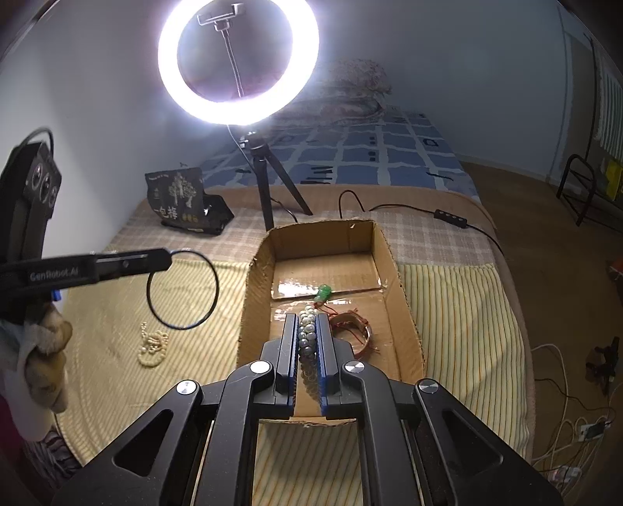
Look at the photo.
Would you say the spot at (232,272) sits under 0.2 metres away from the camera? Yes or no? no
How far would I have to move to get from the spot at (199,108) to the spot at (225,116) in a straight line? 0.051 metres
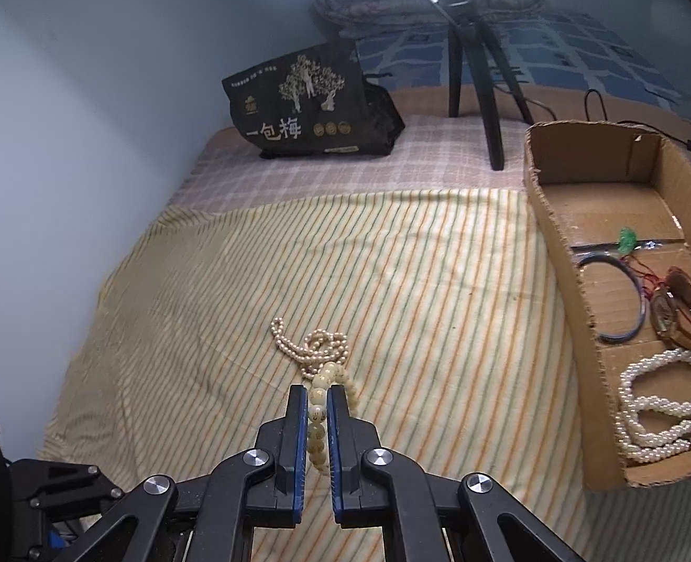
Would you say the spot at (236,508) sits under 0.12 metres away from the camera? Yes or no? yes
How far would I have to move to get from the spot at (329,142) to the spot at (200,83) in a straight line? 0.427 metres
